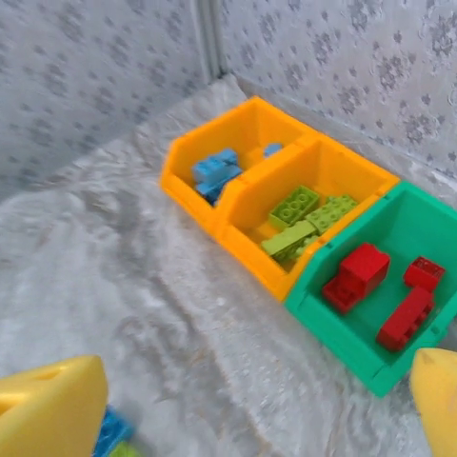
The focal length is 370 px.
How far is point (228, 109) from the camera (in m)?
0.648
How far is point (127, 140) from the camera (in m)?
0.614
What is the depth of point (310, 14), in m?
0.540
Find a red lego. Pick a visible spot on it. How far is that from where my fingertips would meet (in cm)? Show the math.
Where the fingertips would meet: pixel (258, 369), depth ≈ 9.3 cm
Red lego: pixel (415, 308), depth ≈ 35.3 cm
Ahead = object depth - fingertip depth = 35.3 - 9.3 = 26.0 cm
Right of the fingertips ≈ 15.2 cm
Down from the fingertips ≈ 4.1 cm
Straight-line distance = √(ahead² + right² + down²) = √(26.0² + 15.2² + 4.1²) = 30.4 cm
